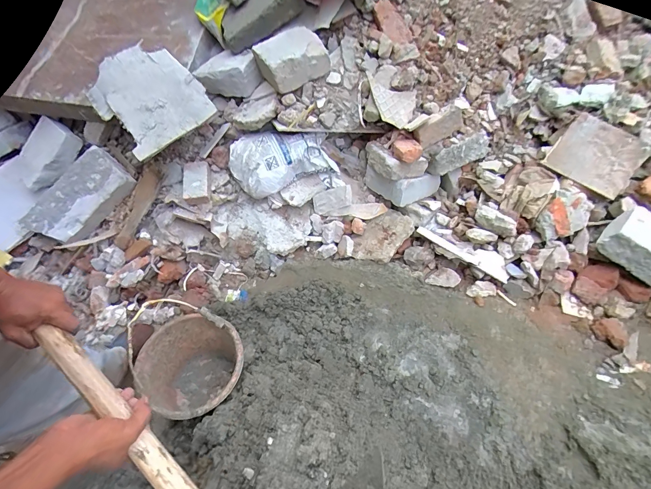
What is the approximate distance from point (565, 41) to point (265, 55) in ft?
2.836

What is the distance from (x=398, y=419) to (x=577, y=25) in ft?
4.081

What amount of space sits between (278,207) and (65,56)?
0.900 metres

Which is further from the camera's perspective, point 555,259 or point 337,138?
point 337,138

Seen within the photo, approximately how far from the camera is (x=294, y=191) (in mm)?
1143

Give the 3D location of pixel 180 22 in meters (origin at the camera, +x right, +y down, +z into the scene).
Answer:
(-0.505, -0.774, 1.119)

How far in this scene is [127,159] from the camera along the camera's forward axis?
3.813ft

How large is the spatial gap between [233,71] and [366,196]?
24.13 inches

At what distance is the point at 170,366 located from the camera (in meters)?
0.951

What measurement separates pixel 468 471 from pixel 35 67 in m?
1.825

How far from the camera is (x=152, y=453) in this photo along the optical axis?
42.3 centimetres

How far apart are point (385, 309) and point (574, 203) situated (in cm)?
64.2

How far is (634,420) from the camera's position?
2.466 feet

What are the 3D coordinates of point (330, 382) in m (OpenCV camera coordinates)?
(0.013, 0.388, 0.902)

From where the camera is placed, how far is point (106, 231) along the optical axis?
3.757 ft

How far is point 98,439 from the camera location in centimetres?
39.1

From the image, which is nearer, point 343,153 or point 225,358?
point 225,358

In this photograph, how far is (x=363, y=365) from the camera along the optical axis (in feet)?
3.167

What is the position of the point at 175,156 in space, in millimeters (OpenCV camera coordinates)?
(-544, -316, 1160)

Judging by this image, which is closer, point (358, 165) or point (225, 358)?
point (225, 358)

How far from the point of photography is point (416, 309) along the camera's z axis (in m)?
1.042
